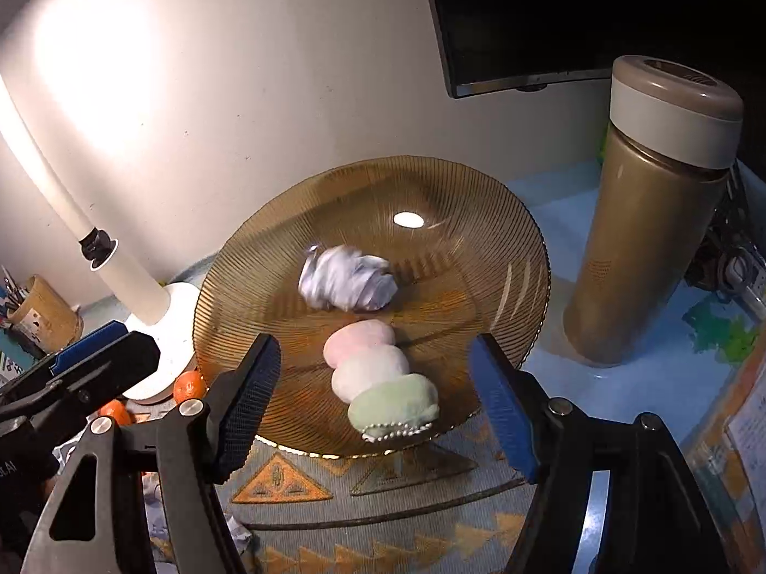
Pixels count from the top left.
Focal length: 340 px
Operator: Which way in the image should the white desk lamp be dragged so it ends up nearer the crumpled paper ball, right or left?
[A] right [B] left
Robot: [A] right
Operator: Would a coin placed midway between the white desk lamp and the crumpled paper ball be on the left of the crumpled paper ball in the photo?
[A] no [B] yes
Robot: [B] yes
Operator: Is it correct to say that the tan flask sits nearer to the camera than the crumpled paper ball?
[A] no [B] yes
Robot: [B] yes
